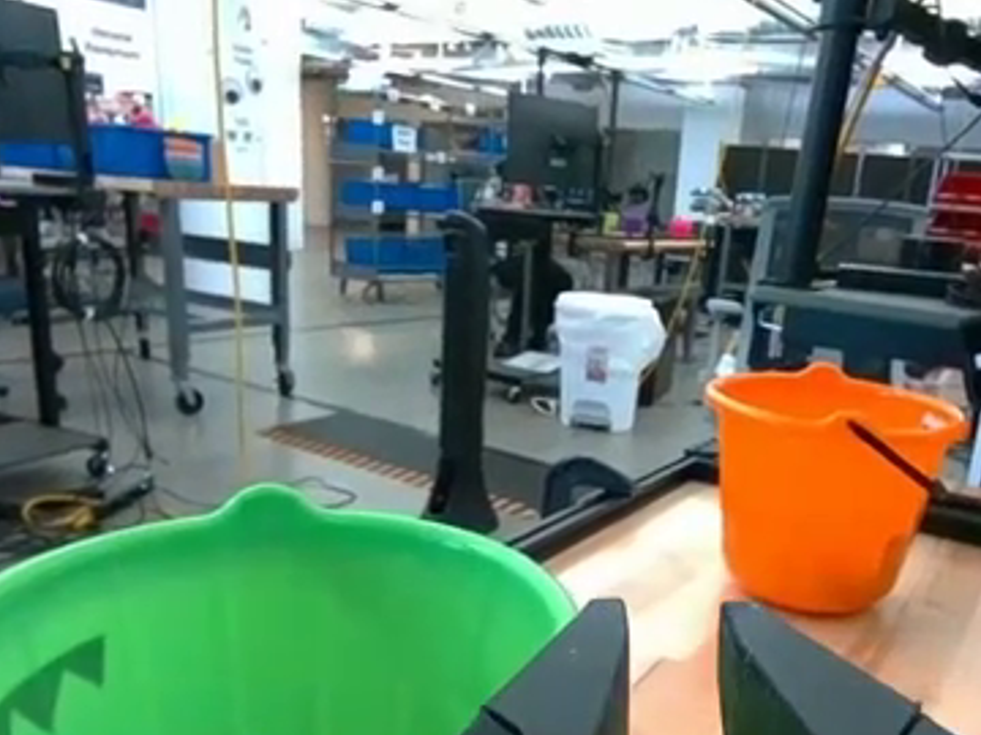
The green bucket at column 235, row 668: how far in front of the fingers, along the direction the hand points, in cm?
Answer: 15.4 centimetres.
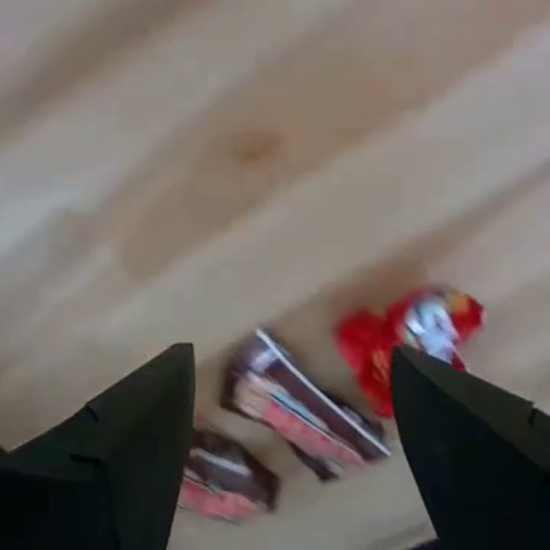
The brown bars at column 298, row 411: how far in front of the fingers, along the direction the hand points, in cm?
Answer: 8.3 centimetres.
